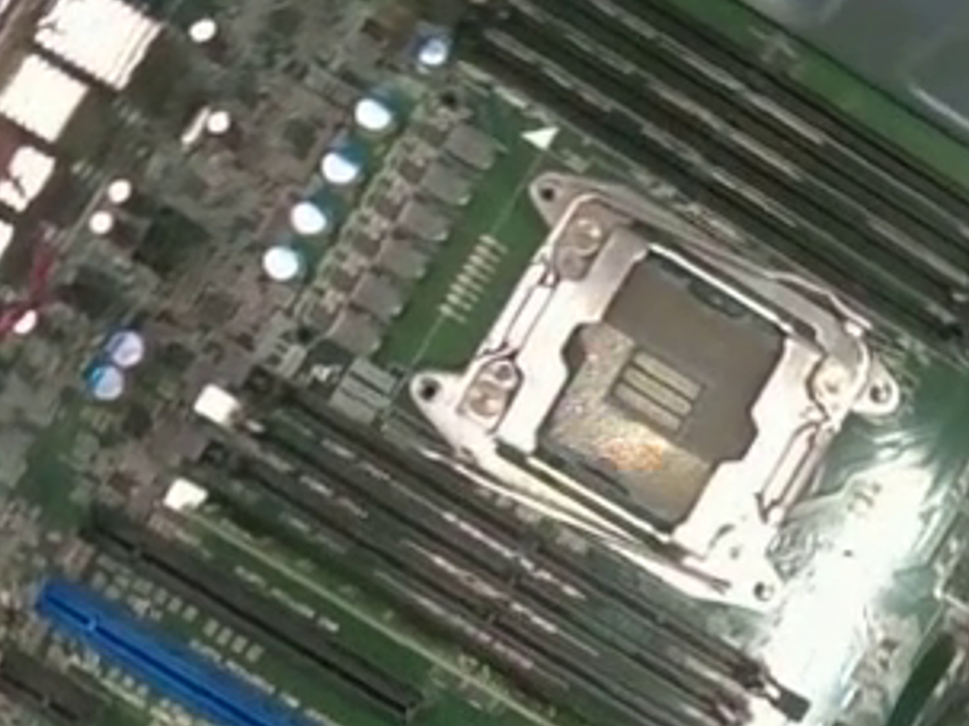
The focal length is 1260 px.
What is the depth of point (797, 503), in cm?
30.6
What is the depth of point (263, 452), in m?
0.30
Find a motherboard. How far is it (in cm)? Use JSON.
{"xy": [532, 410], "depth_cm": 29.9}
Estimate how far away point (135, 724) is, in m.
0.30
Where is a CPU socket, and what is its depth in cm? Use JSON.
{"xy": [660, 391], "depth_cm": 30.6}
